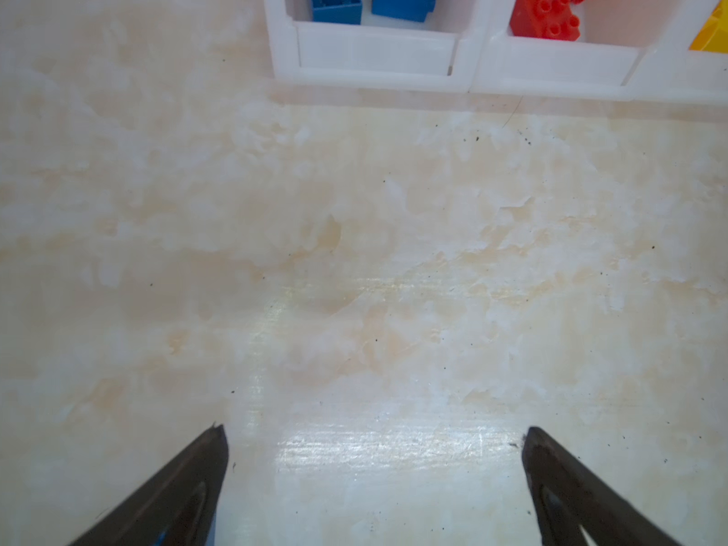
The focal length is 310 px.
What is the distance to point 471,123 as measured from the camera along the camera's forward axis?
0.718ft

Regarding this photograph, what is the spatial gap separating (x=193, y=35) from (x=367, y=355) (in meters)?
0.23

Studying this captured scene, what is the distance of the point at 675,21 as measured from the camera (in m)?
0.17

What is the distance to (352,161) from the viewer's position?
20.9cm

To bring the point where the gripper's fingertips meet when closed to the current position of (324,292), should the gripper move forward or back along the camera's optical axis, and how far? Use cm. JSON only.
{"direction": "forward", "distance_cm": 11.0}

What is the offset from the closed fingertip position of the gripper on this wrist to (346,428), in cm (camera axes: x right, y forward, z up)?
(-1.4, 10.8, -4.6)

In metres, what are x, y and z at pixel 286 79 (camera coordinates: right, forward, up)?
(-0.045, 0.179, 0.106)

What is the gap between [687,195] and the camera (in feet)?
0.77

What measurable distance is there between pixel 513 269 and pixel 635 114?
0.16m

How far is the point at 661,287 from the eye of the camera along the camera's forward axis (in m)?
0.23

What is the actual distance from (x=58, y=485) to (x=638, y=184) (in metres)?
0.43

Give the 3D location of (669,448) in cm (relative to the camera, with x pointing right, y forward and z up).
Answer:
(23.2, 22.5, -12.4)

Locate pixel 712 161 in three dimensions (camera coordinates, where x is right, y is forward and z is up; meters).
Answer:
(0.286, 0.238, 0.085)

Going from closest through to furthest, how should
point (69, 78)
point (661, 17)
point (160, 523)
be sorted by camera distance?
point (160, 523)
point (661, 17)
point (69, 78)

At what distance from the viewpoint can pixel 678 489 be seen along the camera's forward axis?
22.5 cm

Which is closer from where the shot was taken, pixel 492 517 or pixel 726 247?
pixel 492 517

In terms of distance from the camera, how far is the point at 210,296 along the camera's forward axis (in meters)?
0.20

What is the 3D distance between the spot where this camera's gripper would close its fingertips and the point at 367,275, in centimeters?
12.3

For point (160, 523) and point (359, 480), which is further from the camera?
point (359, 480)

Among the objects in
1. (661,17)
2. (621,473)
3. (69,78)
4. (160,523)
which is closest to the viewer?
(160,523)

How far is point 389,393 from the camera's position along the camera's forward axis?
0.21 meters

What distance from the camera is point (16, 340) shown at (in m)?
0.19

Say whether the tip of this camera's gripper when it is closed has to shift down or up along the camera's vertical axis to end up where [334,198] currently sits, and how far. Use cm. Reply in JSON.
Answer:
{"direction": "up", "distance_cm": 9.7}

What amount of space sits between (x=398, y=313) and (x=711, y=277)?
0.26 meters

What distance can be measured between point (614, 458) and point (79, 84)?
1.423 feet

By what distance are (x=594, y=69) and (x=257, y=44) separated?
0.723 ft

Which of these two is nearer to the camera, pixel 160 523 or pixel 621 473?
pixel 160 523
